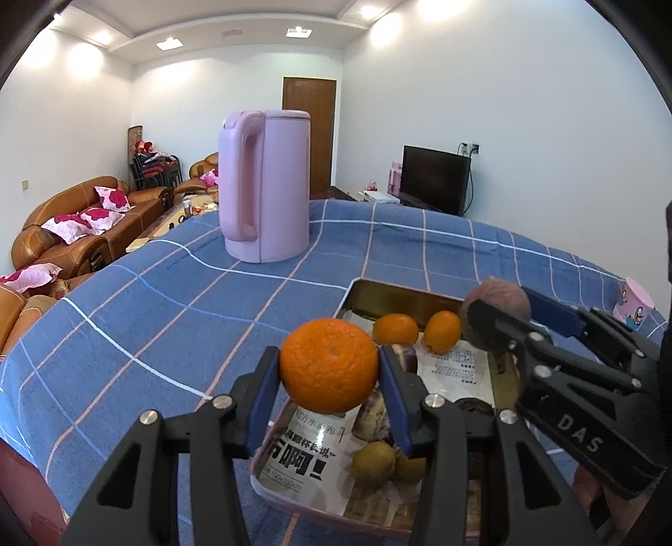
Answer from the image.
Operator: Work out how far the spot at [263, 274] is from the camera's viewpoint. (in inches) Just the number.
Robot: 12.9
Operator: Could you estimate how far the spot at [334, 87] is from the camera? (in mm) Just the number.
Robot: 3316
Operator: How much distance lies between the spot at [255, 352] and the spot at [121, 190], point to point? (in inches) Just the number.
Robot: 124.9
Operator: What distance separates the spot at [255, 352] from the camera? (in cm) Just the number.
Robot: 20.7
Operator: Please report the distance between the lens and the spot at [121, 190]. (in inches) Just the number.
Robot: 80.9
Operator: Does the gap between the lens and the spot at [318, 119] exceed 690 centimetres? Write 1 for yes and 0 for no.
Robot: 0
